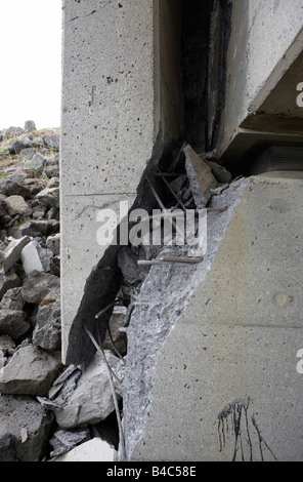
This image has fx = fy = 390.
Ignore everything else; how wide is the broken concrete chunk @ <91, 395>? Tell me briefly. To fit around the broken concrete chunk @ <91, 395>, the fingers should spread 0.27m.
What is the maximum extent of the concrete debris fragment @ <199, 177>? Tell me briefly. The real-world length of the concrete debris fragment @ <199, 177> comes to approximately 0.32m.
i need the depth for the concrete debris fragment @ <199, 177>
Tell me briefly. The camera is separated from the concrete debris fragment @ <199, 177> by 2.06m.
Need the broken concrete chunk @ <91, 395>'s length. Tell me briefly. The longest visible dimension of the broken concrete chunk @ <91, 395> is 0.52m.
